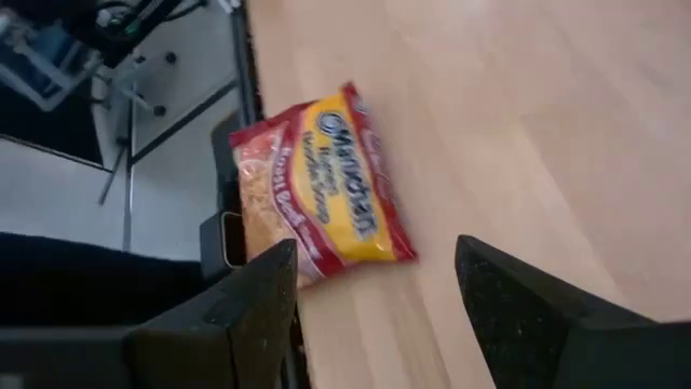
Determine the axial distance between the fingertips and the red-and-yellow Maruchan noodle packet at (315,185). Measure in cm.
Roughly 12 cm.
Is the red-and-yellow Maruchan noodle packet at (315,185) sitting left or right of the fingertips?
Left, that's it.
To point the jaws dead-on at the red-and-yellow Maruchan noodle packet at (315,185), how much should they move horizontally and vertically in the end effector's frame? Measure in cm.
You'd move 3 cm left and 2 cm down.
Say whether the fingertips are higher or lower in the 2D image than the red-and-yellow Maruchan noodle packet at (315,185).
In the 2D image, the fingertips appear lower than the red-and-yellow Maruchan noodle packet at (315,185).
